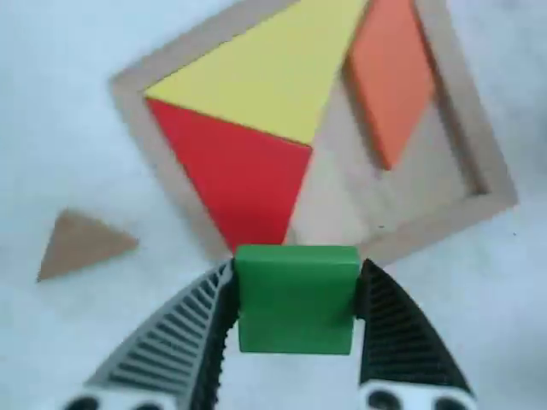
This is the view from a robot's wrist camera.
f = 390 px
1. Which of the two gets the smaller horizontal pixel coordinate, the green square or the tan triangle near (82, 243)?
The tan triangle
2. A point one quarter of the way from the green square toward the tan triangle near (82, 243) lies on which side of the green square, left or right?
Left
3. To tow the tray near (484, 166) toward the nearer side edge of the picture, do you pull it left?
No
